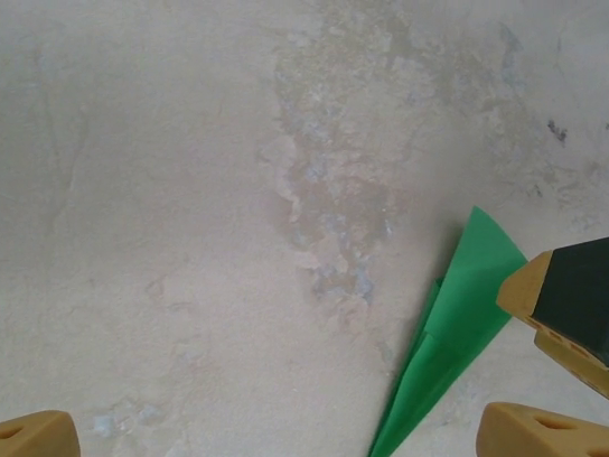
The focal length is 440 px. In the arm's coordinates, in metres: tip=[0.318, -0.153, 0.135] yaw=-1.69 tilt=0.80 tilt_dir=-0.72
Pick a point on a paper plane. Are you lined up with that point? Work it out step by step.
Paper plane: pixel (442, 347)
Going straight down, the gripper lands at: (140, 383)
Offset right in the image ≈ 0.192 m
Offset up in the image ≈ 0.015 m
Image right, in the arm's axes = (cos(yaw), sin(yaw)) = (cos(-1.69), sin(-1.69)) = (-0.119, -0.993)
Image up, in the arm's axes = (-sin(yaw), cos(yaw)) = (0.993, -0.119)
Move = offset right * image right + offset up * image up = 0.192 * (-0.119, -0.993) + 0.015 * (0.993, -0.119) = (-0.008, -0.192) m
Target = tip + move = (0.318, -0.153) + (-0.008, -0.192) = (0.310, -0.345) m
Length of the move = sqrt((-0.008)^2 + (-0.192)^2) = 0.192 m
Lined up (within 0.02 m)? 0.192 >= 0.02, so no
